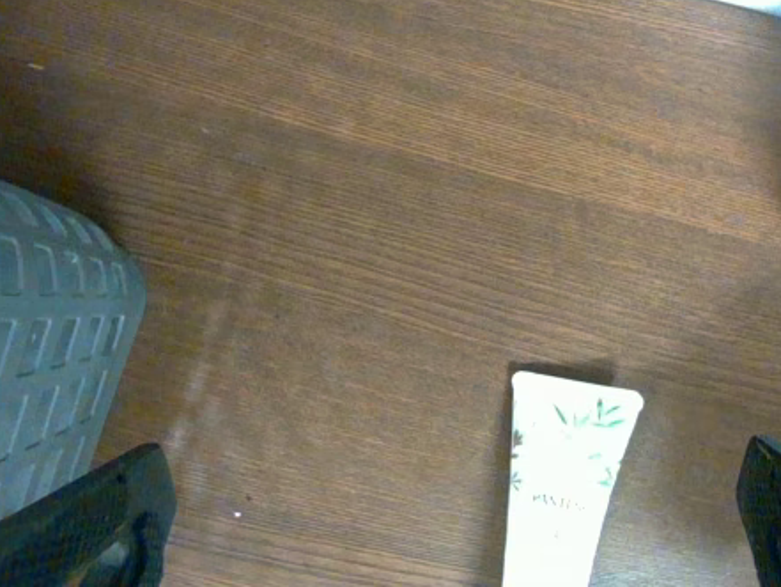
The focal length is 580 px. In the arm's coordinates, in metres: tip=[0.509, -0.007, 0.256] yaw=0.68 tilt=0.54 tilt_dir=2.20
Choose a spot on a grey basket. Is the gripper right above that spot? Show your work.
Grey basket: pixel (16, 282)
Where the gripper would land: (445, 359)
Error right in the picture ≈ -0.164 m
Error up in the picture ≈ 0.037 m
Picture right, in the arm's axes = (cos(yaw), sin(yaw)) = (cos(0.68), sin(0.68)) = (0.778, 0.629)
Picture up, in the arm's axes = (-sin(yaw), cos(yaw)) = (-0.629, 0.778)
Move = error right × picture right + error up × picture up = -0.164 × (0.778, 0.629) + 0.037 × (-0.629, 0.778) = (-0.151, -0.074) m
New position = tip + move = (0.509, -0.007) + (-0.151, -0.074) = (0.358, -0.081) m
Length of the move = √((-0.151)² + (-0.074)²) = 0.168 m
Lined up (within 0.02 m)? 0.168 ≥ 0.02, so no
